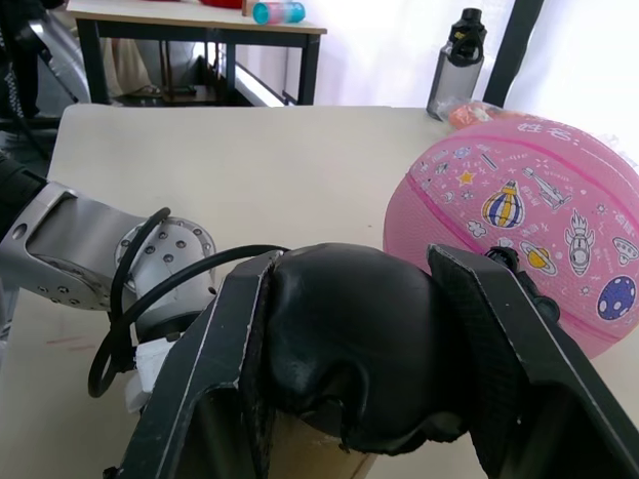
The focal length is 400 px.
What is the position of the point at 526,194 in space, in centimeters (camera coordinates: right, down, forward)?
(10.8, -2.4, 20.6)

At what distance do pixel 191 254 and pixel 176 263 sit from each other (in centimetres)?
1.0

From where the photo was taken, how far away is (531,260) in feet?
0.656

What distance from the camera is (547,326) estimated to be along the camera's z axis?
0.062 m

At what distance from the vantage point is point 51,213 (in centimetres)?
22.1

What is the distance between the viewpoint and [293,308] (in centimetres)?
7.0

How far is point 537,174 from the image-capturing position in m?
0.208

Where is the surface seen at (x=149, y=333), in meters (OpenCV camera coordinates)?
(-0.090, 0.050, 0.209)

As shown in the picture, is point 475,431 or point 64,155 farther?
point 64,155

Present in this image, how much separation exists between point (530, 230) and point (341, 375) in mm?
175

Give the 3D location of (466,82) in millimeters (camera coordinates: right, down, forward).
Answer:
(280, -300, 753)

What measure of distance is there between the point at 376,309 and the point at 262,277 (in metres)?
0.022

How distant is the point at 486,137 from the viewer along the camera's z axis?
0.238 metres

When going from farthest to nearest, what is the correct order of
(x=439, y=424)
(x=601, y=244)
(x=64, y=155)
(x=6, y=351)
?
(x=64, y=155), (x=6, y=351), (x=601, y=244), (x=439, y=424)

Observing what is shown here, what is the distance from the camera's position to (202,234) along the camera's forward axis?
24.9 centimetres

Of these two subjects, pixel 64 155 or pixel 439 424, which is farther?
pixel 64 155

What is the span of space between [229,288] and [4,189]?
0.668 feet

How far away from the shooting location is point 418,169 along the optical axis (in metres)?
0.261

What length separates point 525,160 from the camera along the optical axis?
0.214 meters

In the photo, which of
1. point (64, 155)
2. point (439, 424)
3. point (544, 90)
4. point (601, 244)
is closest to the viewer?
point (439, 424)

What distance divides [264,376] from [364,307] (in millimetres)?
21

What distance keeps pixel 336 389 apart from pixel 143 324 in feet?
0.582

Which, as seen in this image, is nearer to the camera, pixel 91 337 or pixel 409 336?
pixel 409 336
